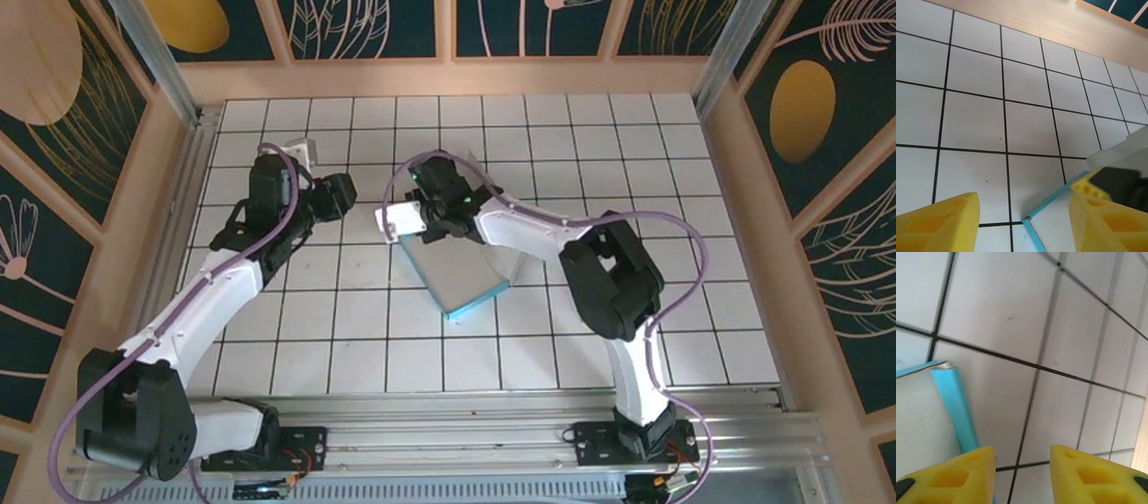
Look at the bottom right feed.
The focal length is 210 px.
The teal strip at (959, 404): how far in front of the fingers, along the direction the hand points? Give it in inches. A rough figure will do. roughly 2 inches
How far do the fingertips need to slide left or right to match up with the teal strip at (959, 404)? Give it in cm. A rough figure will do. 4 centimetres to the left
